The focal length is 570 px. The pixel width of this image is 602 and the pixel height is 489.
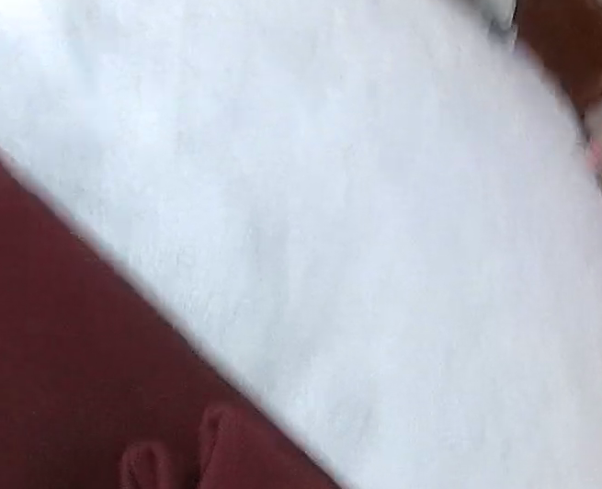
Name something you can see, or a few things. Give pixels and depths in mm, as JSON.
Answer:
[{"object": "bed", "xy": [266, 143], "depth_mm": 326}]

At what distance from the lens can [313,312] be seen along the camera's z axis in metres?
0.267

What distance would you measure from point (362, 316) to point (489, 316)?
17.1 cm

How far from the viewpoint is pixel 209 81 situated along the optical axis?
0.327 meters

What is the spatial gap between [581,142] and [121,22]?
1513 mm

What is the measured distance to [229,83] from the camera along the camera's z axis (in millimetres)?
342

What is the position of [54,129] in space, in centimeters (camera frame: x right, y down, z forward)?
(-10.0, -5.4, 22.1)

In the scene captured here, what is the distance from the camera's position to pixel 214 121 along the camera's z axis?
303 millimetres

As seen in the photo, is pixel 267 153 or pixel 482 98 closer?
pixel 267 153

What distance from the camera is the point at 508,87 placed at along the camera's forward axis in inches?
41.88

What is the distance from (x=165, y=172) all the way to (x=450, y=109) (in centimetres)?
51.5

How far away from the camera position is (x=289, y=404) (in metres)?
0.221

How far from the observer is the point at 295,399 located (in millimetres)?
225

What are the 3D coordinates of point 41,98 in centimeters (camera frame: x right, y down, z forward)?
(-10.8, -7.1, 22.7)

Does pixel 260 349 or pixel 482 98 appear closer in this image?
pixel 260 349

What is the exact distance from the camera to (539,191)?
2.538 feet

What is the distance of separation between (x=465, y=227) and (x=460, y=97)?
342mm

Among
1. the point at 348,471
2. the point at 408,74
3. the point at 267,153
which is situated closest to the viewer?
the point at 348,471
